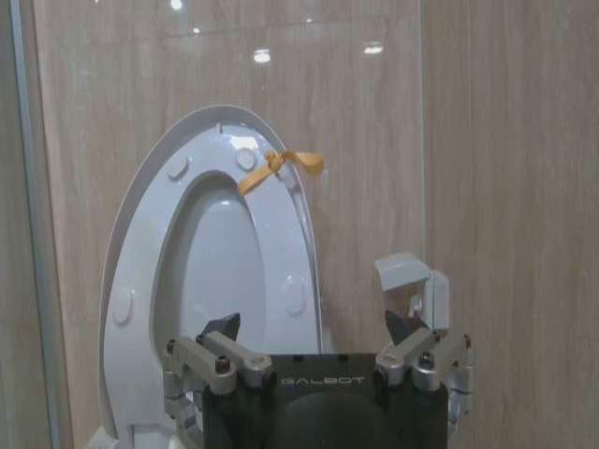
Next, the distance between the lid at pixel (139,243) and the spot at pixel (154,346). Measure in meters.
0.142 m
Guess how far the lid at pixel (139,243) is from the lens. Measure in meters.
0.552 m
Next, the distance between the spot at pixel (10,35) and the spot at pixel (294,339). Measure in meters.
0.968 m
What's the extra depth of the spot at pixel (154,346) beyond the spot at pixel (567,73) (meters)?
0.163 m
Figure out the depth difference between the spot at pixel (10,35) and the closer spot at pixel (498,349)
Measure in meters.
0.281 m
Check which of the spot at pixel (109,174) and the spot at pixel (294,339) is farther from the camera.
The spot at pixel (109,174)
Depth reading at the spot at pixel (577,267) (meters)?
0.354 m
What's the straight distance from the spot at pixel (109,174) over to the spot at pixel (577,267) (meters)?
1.038 m
